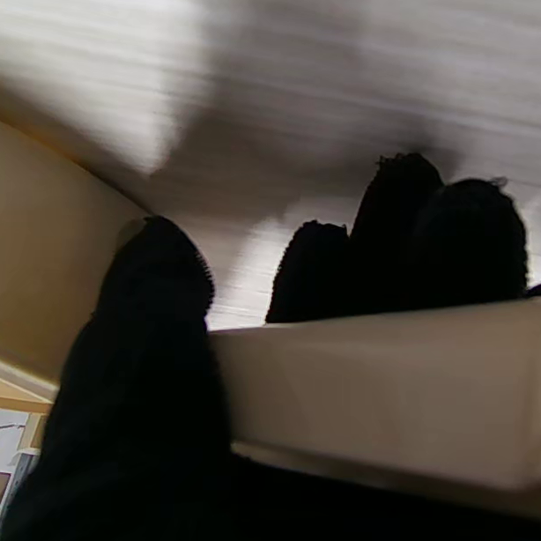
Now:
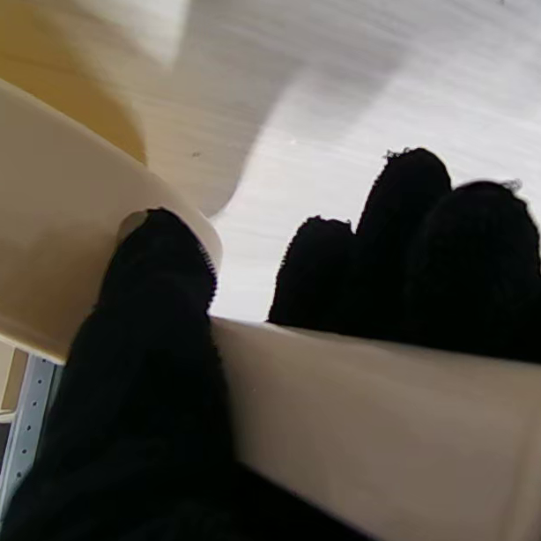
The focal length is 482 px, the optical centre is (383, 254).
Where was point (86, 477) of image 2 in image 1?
on the gripper
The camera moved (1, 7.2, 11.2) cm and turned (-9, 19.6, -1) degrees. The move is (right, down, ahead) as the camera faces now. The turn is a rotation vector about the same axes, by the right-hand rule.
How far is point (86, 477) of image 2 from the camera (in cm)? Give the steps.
Same point in image 1: it moves with the camera, so can't triangulate
Depth: about 5.3 cm
